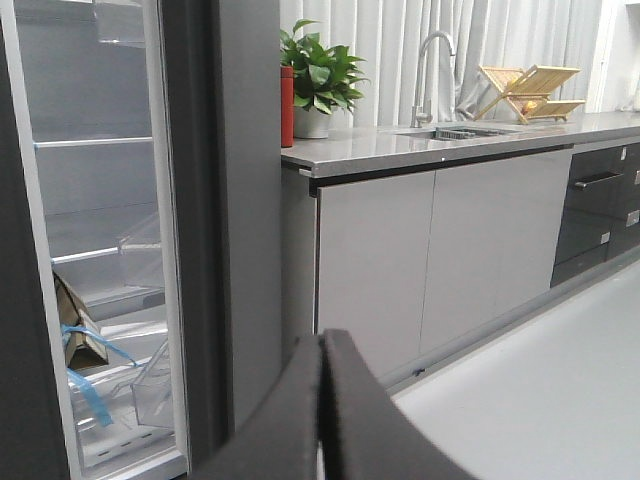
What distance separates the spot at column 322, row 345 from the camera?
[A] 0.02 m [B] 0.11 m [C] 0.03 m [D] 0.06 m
B
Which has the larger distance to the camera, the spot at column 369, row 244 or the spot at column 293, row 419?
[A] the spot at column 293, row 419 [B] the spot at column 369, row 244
B
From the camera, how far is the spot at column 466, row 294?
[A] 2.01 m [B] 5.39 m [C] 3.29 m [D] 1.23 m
A
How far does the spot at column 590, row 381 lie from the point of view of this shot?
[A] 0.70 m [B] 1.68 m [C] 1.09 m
B
